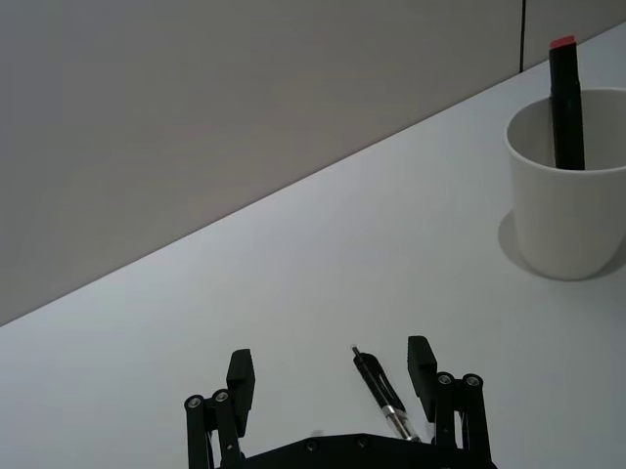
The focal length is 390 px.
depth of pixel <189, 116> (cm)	39.7
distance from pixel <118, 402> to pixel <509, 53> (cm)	57.3
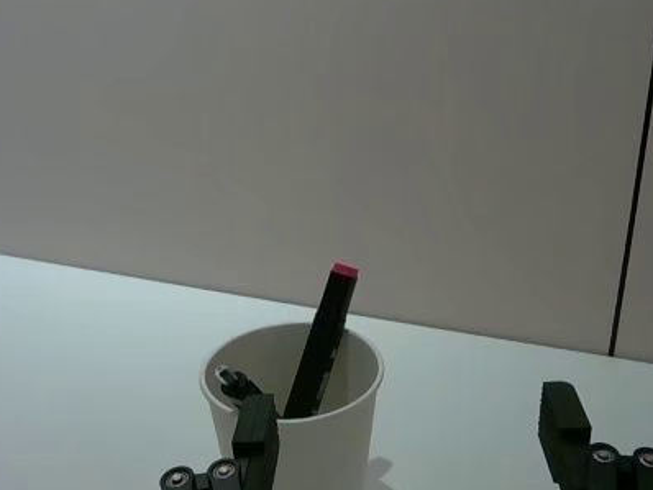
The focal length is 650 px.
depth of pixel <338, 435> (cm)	31.3
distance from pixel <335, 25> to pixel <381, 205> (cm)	15.4
